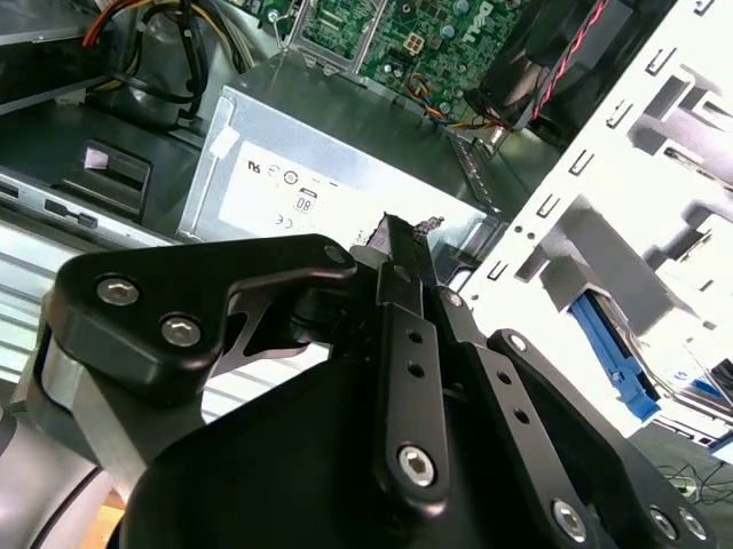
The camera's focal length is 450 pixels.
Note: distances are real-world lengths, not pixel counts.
A straight line from point (146, 18) to point (290, 45) would be 3.7 in long.
Checking point (189, 259) against point (146, 18), the one with less depth is point (189, 259).
The range from the camera to point (703, 344) is 17.9 in.
The camera sees point (545, 373) at a depth of 4.2 in.
Going straight from point (206, 490) to point (154, 174) covers 11.2 in.
